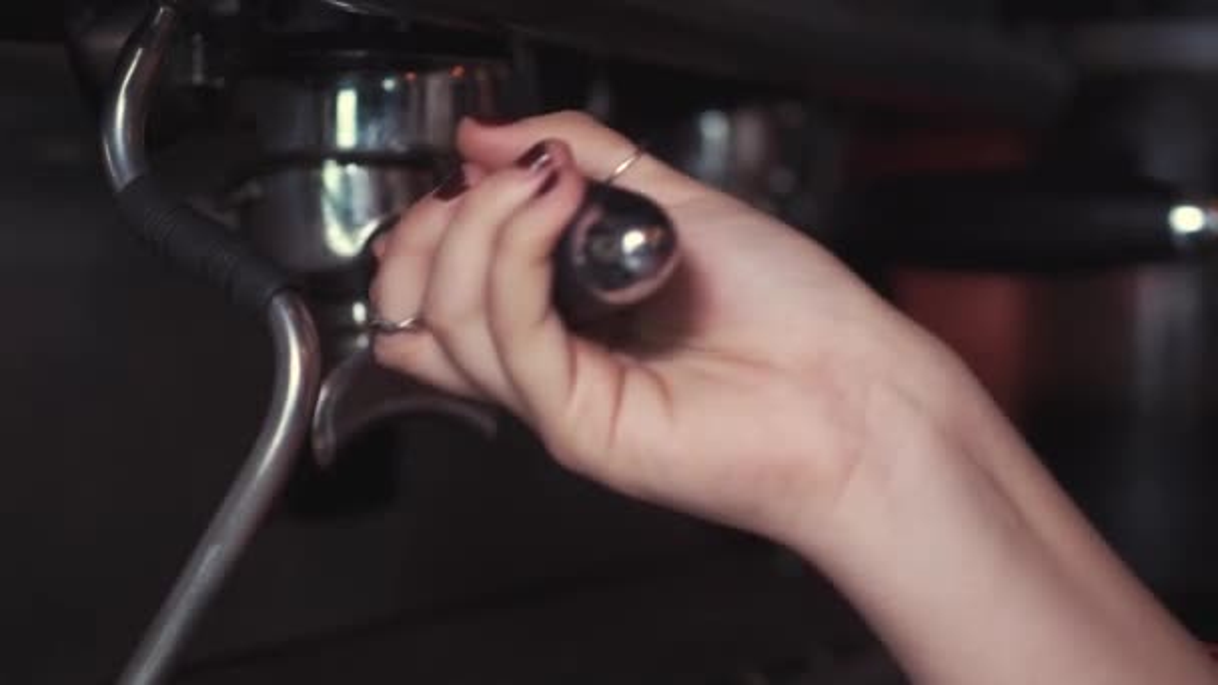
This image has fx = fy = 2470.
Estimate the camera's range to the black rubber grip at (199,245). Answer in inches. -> Around 31.6 in.
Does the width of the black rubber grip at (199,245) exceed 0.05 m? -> no
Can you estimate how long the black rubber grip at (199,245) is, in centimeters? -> 6.0 cm.
